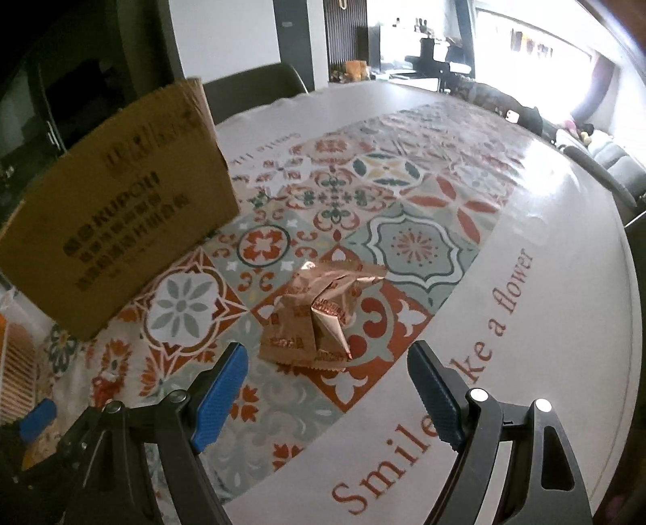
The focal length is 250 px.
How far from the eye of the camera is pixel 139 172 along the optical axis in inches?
5.45

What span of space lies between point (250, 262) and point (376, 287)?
0.109 meters

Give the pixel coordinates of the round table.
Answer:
(565, 250)

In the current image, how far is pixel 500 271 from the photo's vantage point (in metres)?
0.188

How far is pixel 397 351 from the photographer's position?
157 millimetres

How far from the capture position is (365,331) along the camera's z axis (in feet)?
0.548

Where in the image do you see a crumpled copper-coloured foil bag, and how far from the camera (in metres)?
(317, 319), 0.139 metres

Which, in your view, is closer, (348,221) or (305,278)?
(305,278)

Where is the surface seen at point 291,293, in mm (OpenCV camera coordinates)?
(-22, 10, 157)

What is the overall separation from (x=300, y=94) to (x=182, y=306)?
660 mm

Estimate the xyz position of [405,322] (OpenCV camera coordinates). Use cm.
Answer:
(5.6, 3.1, 16.9)

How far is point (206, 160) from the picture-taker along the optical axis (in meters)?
0.179

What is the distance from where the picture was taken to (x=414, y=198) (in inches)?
9.80

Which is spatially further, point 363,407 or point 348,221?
point 348,221

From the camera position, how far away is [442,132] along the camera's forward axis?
1.205ft

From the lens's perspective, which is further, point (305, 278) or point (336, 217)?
point (336, 217)

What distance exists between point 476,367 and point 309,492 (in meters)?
0.137

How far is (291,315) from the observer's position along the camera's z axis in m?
0.148

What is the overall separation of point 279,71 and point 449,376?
81.1 cm

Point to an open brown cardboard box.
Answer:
[109, 214]
